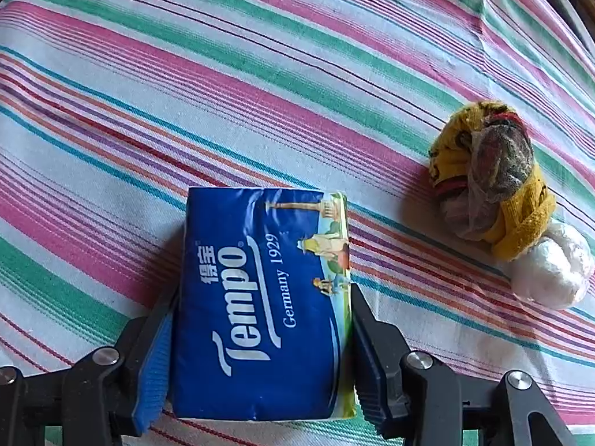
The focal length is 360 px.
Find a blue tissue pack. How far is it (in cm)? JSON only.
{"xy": [262, 315], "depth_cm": 9.5}
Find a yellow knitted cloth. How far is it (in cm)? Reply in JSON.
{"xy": [525, 213], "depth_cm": 11.8}
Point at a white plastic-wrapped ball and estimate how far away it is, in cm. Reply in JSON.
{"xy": [554, 271], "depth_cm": 11.1}
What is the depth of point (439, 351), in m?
0.124
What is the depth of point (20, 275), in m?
0.107
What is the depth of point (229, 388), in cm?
8.7
